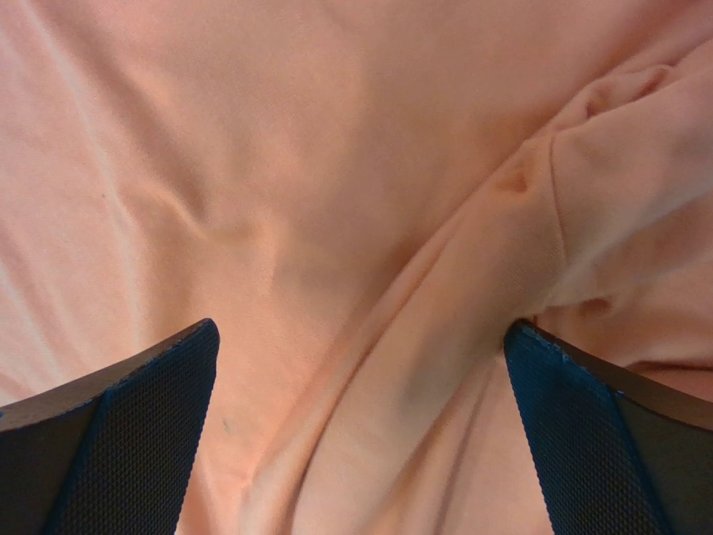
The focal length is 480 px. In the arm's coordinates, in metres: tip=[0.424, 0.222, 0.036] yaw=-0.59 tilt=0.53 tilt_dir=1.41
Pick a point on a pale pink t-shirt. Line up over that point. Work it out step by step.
Pale pink t-shirt: at (363, 177)
Spot straight below the gripper: (377, 294)
Gap right in the image ≈ -0.004 m
Gap up in the image ≈ 0.040 m
Image right, in the arm's axes = (cos(yaw), sin(yaw)) = (cos(-0.59), sin(-0.59)) = (0.831, -0.556)
Image up, in the arm's axes = (-sin(yaw), cos(yaw)) = (0.556, 0.831)
Move = gap right × image right + gap up × image up = -0.004 × (0.831, -0.556) + 0.040 × (0.556, 0.831) = (0.019, 0.035) m
Goal = tip + move = (0.424, 0.222) + (0.019, 0.035) = (0.443, 0.257) m
Length of the move = √(0.019² + 0.035²) = 0.040 m
Lined up already (within 0.02 m)? 0.040 ≥ 0.02, so no
